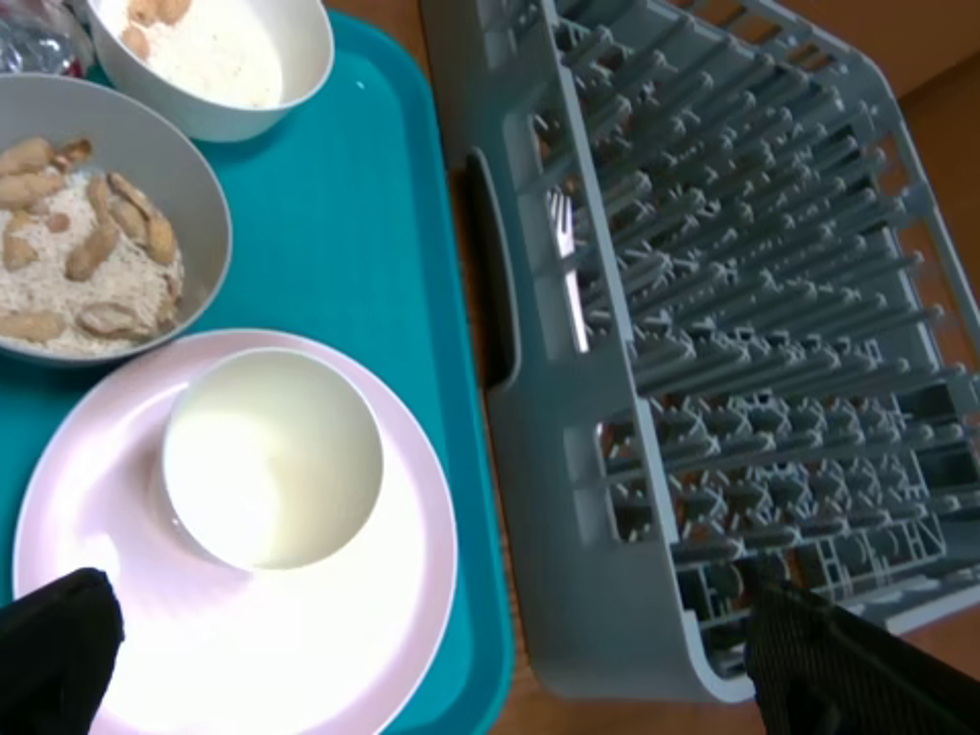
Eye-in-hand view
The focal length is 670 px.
In the approach direction, what's the distance between the fingertips and the teal tray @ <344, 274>?
27.8 centimeters
In the approach direction, what's the distance between the fingertips and the scrap-filled bowl @ <72, 286>?
19.0 centimeters
To grab the teal tray, do I steer left or right?
Left
What lateral offset do the fingertips have to make up to be aligned with the scrap-filled bowl @ <72, 286>?
Left by 15.0 centimeters
